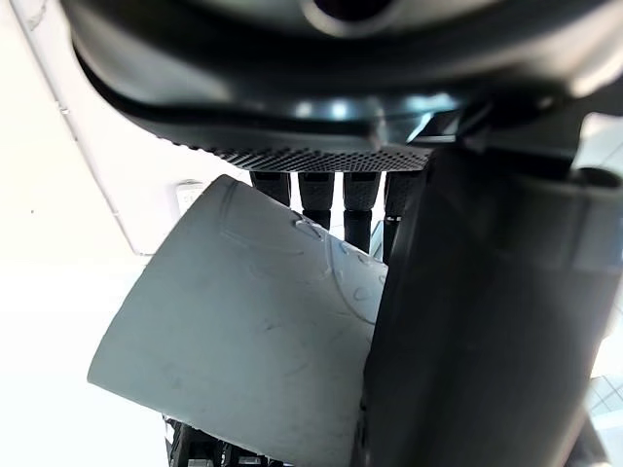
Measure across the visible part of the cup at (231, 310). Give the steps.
Actual size ≈ 5.7 cm
Edges: (143, 272), (362, 368)
Size in the image = √((362 − 143)² + (368 − 272)²) = 239 px
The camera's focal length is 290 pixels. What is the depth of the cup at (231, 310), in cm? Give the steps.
Distance = focal length × actual size ÷ size in the image = 290 × 5.7 ÷ 239 = 6.9 cm
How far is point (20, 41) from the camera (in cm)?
39.7
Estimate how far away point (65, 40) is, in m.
0.441
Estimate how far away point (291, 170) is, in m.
0.082
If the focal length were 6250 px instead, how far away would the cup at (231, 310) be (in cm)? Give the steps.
Distance = focal length × actual size ÷ size in the image = 6250 × 5.7 ÷ 239 = 149.1 cm
